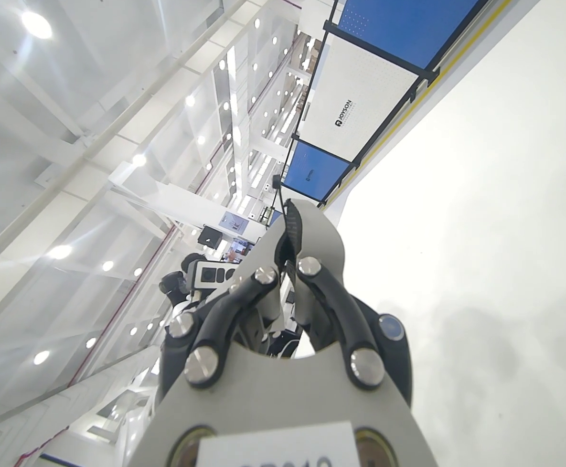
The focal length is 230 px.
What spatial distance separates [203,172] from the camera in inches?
242.59

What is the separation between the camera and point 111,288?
525.8 centimetres

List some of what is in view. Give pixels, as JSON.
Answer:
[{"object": "zip tie", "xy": [277, 182]}]

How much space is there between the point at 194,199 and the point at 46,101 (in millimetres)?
2401

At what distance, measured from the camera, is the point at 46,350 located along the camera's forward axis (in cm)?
433.4

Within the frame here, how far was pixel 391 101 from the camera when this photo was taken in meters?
2.217

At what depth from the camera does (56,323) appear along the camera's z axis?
4.300 m

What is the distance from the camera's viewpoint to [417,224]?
299 millimetres

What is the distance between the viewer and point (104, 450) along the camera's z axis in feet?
16.112

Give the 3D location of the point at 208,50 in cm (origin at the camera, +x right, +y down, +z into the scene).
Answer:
(-153.1, -382.8, 424.3)

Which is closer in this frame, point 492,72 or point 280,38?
point 492,72

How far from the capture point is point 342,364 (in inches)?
2.52

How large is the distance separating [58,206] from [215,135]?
12.124 feet

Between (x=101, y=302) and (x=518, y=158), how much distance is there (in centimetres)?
676.8

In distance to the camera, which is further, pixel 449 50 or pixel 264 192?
pixel 264 192

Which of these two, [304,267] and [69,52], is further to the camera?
[69,52]

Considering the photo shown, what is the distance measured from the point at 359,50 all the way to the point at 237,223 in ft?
11.643

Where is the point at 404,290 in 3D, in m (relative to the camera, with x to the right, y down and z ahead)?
(0.157, 0.071, 0.272)
